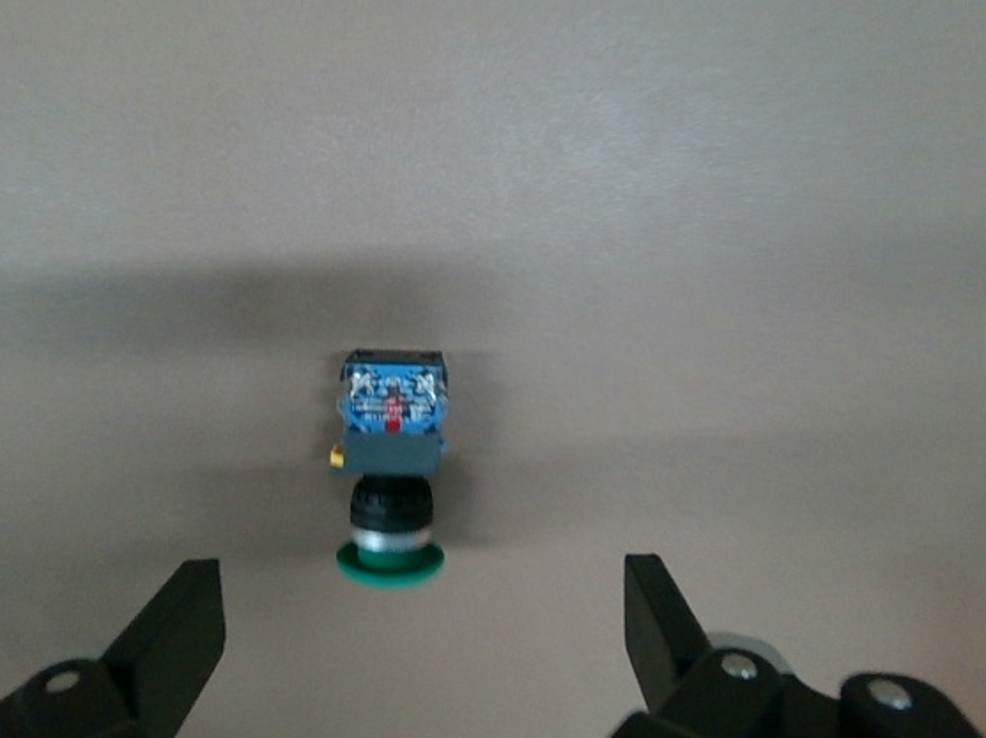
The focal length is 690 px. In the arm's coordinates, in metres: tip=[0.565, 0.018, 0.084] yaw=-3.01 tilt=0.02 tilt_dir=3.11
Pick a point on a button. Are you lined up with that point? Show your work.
Button: at (392, 459)
Going straight down, the gripper lands at: (429, 481)
Error right in the picture ≈ -0.012 m
Error up in the picture ≈ 0.008 m
Picture right, in the arm's axes = (cos(yaw), sin(yaw)) = (cos(-3.01), sin(-3.01)) = (-0.991, -0.131)
Picture up, in the arm's axes = (-sin(yaw), cos(yaw)) = (0.131, -0.991)
Move = error right * picture right + error up * picture up = -0.012 * (-0.991, -0.131) + 0.008 * (0.131, -0.991) = (0.013, -0.006) m
Target = tip + move = (0.565, 0.018) + (0.013, -0.006) = (0.578, 0.012) m
Length of the move = sqrt(0.013^2 + (-0.006)^2) = 0.014 m
Lined up (within 0.02 m)? 0.014 < 0.02, so yes
